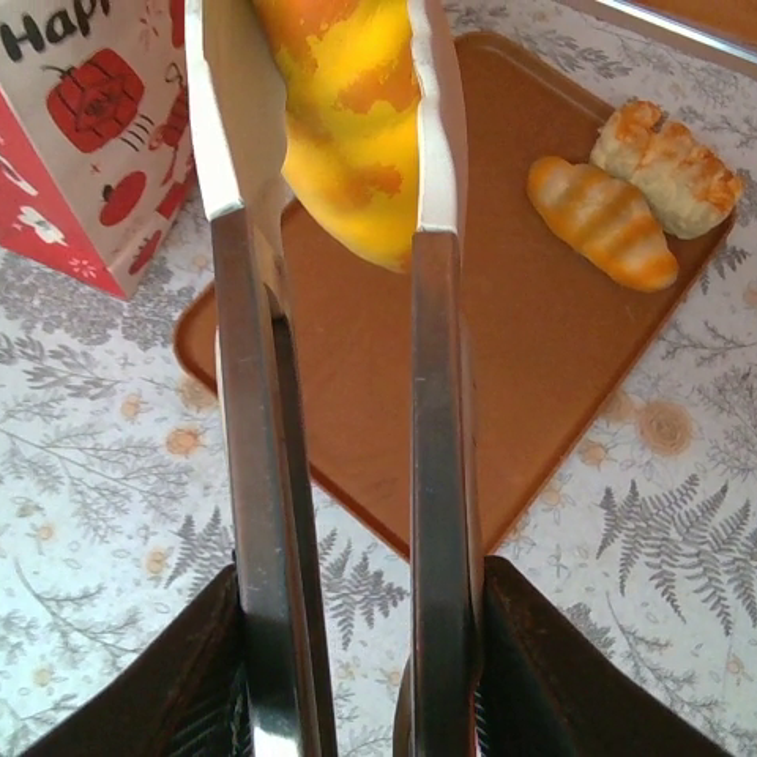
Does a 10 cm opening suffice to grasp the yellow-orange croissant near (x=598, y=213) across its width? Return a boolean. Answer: true
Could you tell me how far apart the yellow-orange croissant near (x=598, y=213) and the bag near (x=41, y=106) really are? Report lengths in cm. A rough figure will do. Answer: 36 cm
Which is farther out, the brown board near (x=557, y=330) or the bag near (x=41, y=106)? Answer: the brown board
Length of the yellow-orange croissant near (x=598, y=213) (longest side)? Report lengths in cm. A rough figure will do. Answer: 13 cm
